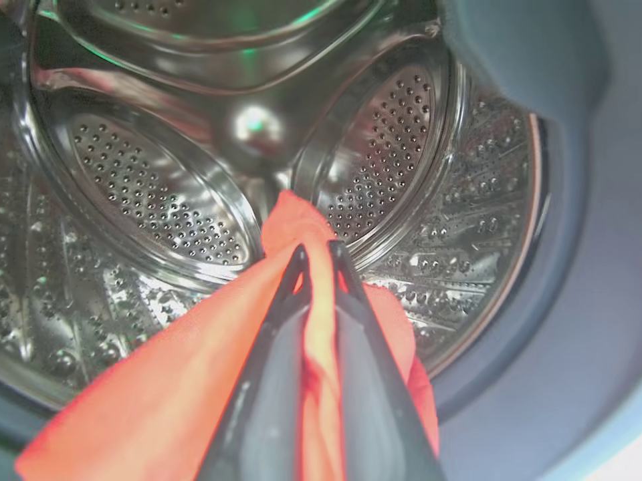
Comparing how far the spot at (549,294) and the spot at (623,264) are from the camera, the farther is the spot at (549,294).
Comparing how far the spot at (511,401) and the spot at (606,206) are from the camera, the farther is the spot at (511,401).
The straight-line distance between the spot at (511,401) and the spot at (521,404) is 0.7 cm.
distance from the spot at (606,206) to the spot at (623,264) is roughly 2.4 cm
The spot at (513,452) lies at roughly 16.8 cm from the camera.
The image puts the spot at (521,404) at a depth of 17.3 cm.
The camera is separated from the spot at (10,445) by 17.3 cm.
